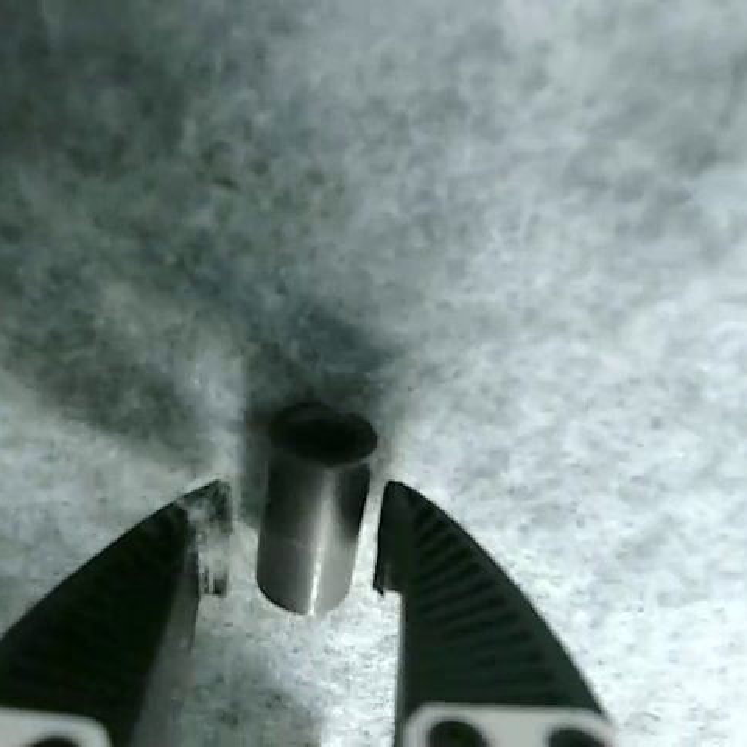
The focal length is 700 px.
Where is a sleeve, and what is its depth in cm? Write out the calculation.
Pixel: (313, 515)
Edge pixels: (295, 612), (328, 406)
Apparent span = √((328 - 295)² + (612 - 406)²) = 209 px
Real span ≈ 3.5 cm
Depth = focal length · real span / apparent span = 700 · 3.5 / 209 = 11.7 cm
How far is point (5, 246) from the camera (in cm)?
10.4
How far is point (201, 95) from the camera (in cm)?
9.2
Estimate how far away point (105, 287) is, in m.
0.107
